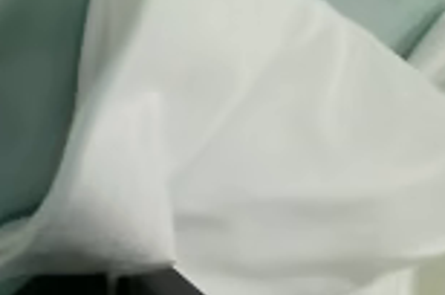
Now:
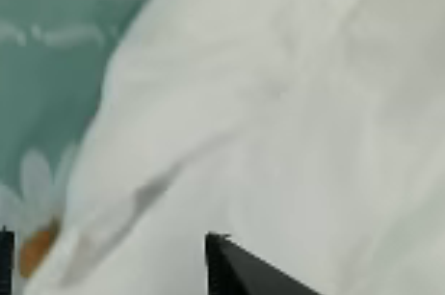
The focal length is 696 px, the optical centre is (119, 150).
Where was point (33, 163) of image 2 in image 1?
out of view
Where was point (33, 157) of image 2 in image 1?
out of view
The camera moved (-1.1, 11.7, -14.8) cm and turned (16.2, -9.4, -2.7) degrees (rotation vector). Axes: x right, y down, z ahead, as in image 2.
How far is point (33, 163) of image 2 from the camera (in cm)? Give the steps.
Same point in image 1: out of view, so can't triangulate
Depth ~ 30.3 cm
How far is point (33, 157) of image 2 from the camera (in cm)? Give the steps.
Same point in image 1: out of view, so can't triangulate
Depth ~ 30.2 cm
